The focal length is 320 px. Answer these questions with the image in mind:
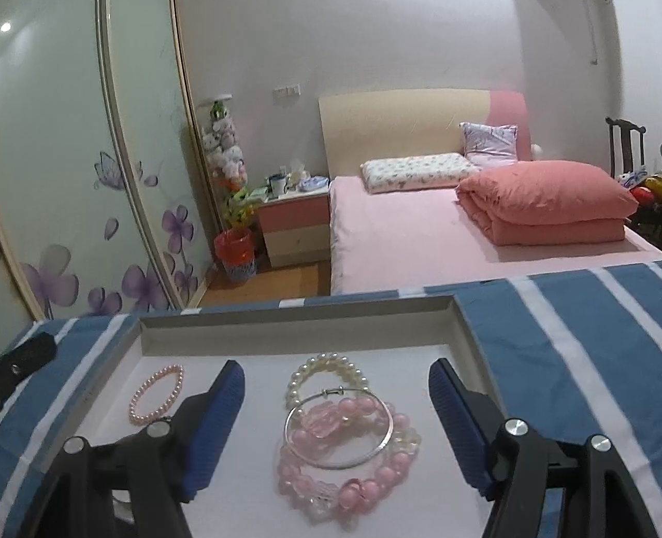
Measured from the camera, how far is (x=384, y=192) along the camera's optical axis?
1.681 meters

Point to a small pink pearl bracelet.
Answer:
(158,401)

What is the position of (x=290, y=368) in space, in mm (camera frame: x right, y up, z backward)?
(-34, -83, -258)

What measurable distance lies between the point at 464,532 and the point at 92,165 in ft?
5.007

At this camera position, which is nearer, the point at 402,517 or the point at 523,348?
the point at 402,517

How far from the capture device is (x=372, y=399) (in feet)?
0.655

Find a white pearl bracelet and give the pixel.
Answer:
[326, 364]

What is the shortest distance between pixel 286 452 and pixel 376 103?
2.065m

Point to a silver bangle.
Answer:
[339,430]

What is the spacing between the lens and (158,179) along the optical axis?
1.517 m

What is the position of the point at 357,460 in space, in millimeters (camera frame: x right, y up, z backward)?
(16, -120, -174)

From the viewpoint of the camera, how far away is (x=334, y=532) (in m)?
0.132

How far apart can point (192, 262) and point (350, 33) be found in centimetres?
178.9

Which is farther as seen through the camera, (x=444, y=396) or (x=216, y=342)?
(x=216, y=342)

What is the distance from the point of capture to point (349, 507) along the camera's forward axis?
0.452 feet

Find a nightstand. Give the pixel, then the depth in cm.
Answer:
(292, 223), 192.6 cm

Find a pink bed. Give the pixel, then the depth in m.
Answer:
(442, 228), 1.205 m

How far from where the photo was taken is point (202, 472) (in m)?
0.065

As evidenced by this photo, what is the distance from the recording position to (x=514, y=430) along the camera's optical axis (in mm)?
65

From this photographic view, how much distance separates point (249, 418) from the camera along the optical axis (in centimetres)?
21.4

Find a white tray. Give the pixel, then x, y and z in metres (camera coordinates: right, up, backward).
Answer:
(215,523), at (-0.072, -0.154, -0.138)

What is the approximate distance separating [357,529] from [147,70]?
2.054 metres

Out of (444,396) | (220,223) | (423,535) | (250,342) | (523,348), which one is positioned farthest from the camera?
(220,223)
